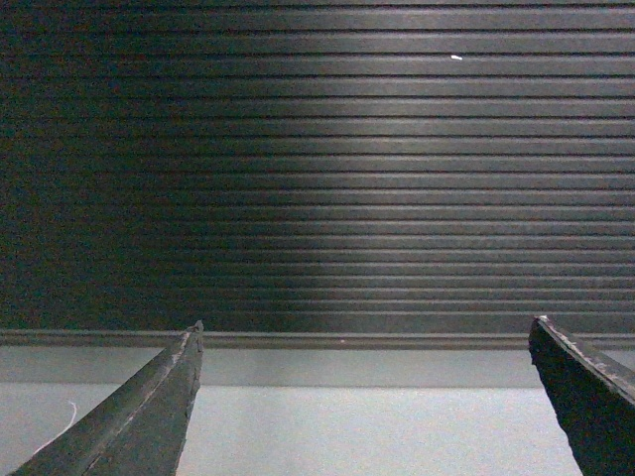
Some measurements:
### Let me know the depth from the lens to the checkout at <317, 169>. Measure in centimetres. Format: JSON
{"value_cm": 48.2}

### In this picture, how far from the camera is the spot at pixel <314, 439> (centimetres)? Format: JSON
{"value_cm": 61.1}

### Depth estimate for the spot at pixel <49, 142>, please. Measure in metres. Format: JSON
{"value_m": 0.470}

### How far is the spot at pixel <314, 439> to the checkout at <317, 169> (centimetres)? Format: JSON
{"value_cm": 41.3}

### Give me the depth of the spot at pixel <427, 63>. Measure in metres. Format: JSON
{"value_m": 0.438}

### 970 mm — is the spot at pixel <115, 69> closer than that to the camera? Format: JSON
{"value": true}

